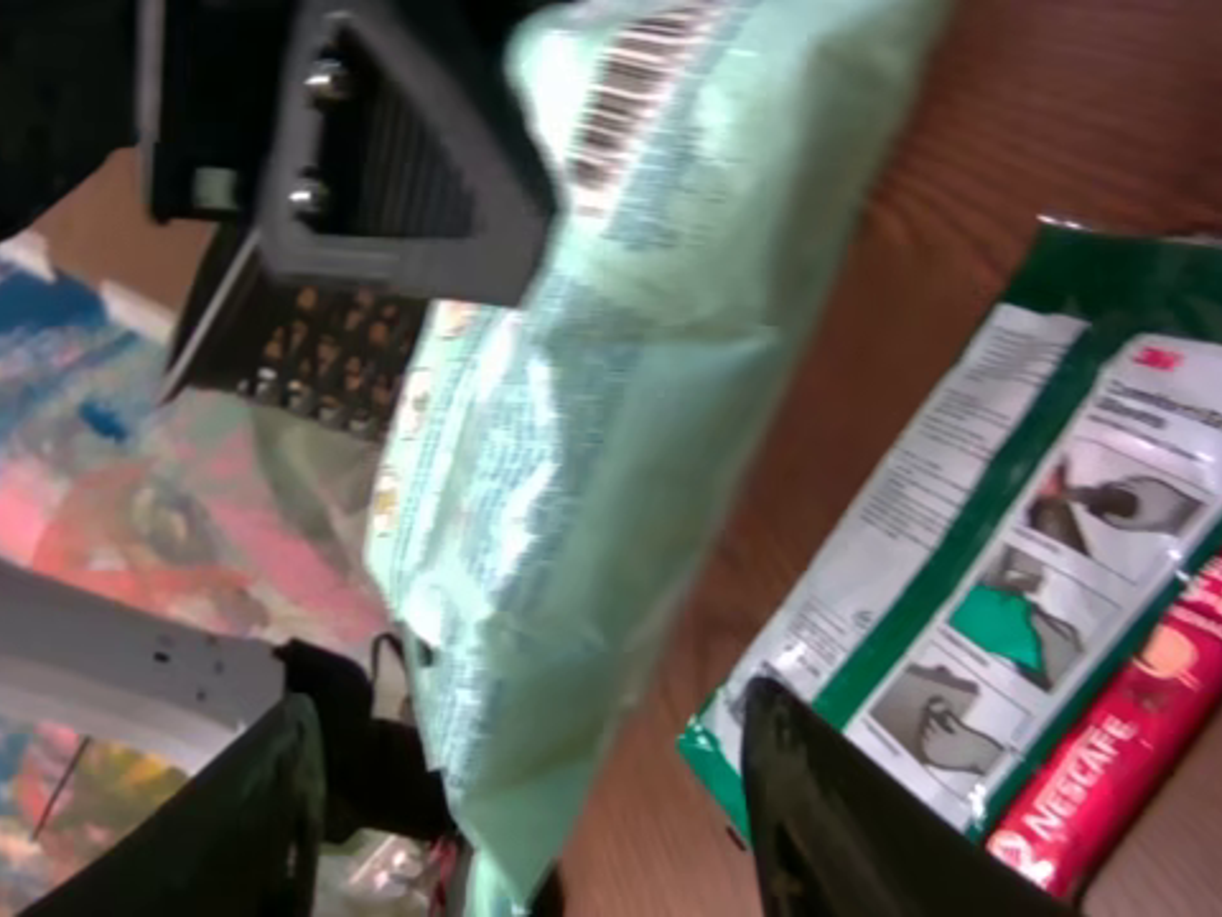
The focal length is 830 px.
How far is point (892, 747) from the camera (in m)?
0.315
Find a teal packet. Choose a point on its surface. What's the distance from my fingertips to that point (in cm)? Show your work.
Where the fingertips would meet: at (512, 758), depth ≈ 9.5 cm
Teal packet: at (1129, 406), depth ≈ 29.7 cm
Ahead = object depth - fingertip depth = 29.7 - 9.5 = 20.2 cm
Right of the fingertips ≈ 22.3 cm
Down from the fingertips ≈ -5.2 cm
Straight-line distance = √(ahead² + right² + down²) = √(20.2² + 22.3² + (-5.2)²) = 30.5 cm
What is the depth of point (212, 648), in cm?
43.0
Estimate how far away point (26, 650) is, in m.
0.367
